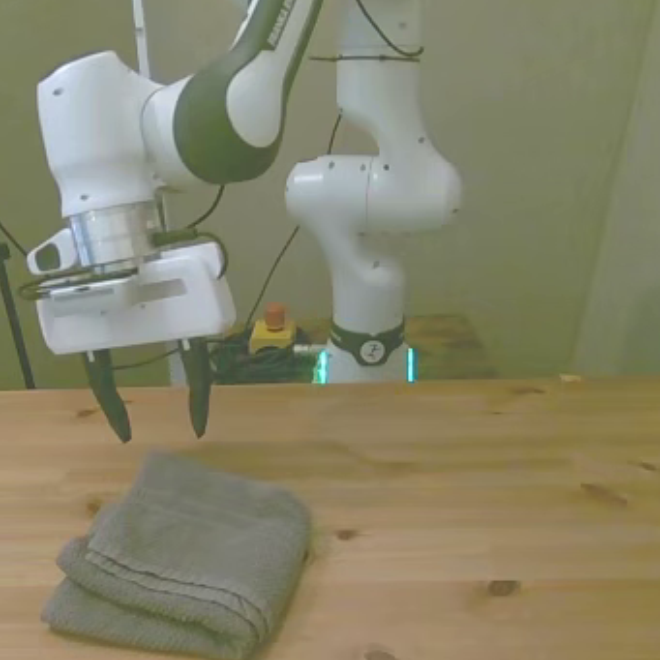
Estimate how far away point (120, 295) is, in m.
0.715
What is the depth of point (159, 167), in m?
0.703
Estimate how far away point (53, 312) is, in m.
0.747
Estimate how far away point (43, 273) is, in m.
0.721
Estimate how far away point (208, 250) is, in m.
0.680
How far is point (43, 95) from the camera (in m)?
0.648
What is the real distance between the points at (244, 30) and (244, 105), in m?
0.089
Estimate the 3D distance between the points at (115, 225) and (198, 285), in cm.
8.8
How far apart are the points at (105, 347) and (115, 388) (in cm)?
4.2
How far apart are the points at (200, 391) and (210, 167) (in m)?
0.205
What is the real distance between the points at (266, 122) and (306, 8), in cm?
14.4
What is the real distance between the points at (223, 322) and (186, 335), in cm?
4.2
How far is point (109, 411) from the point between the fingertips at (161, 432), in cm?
5.7
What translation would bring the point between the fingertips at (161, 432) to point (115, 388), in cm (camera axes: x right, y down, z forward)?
-4.7, -4.5, -0.2
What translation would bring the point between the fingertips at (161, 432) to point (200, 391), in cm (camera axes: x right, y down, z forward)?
4.2, -3.9, -3.5
